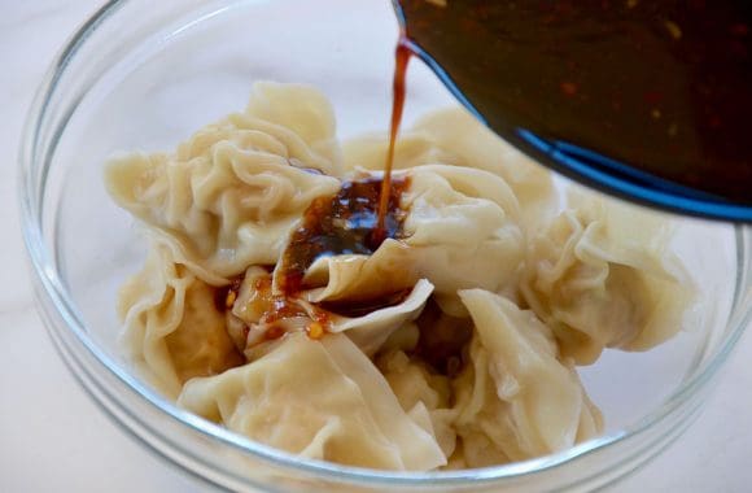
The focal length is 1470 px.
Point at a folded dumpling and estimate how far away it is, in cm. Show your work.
Position in the image: (318, 405)
Edge pixels: (188, 382), (445, 457)
Apparent span = √((445 - 188)² + (457 - 382)²) = 268 px
True span ≈ 6.2 cm
Depth = focal length · true span / apparent span = 1470 · 6.2 / 268 = 34.0 cm
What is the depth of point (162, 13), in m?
0.424
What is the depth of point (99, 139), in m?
0.404
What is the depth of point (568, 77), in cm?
29.4
